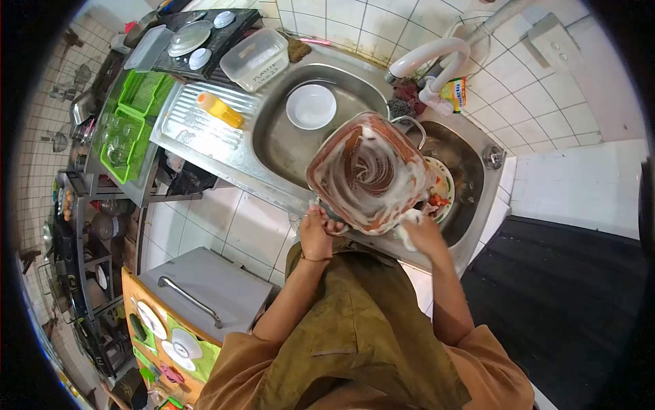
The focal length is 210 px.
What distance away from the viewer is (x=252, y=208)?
136.0cm

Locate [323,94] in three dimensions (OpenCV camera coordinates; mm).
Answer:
(-33, -362, 590)

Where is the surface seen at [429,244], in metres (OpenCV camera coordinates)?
(0.196, 0.071, 0.394)

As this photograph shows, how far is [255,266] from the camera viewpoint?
4.408ft

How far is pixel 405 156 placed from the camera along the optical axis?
0.515 meters

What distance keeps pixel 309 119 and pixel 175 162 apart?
0.587 m

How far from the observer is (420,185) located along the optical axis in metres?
0.493

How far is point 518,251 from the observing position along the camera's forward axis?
984 mm

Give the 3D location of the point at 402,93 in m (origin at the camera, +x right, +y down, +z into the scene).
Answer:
(0.196, -0.334, 0.516)

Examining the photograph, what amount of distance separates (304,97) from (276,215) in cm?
91.3

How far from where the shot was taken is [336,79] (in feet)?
1.934

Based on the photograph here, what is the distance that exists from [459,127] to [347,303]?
24.11 inches

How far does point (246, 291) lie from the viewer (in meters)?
1.048

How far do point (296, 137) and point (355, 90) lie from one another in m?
0.251

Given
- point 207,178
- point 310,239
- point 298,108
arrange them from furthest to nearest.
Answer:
point 207,178 > point 298,108 > point 310,239

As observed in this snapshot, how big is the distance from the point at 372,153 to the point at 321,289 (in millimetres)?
360

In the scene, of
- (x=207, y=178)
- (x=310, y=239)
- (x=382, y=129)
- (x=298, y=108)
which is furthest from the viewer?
(x=207, y=178)

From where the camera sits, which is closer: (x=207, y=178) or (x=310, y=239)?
(x=310, y=239)

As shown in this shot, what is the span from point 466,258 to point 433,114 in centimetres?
47.7

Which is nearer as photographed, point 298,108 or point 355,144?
point 355,144

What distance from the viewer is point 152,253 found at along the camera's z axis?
1326 millimetres

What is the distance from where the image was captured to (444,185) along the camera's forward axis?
0.596 m
